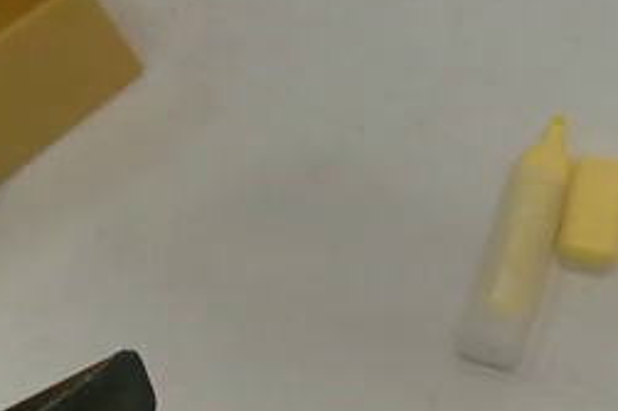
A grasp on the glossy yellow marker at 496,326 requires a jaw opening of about 23 mm.
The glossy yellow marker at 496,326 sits 354 mm from the camera.
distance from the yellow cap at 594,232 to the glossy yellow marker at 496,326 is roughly 50 mm
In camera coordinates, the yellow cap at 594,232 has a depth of 356 mm.
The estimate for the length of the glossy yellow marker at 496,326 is 101 mm.
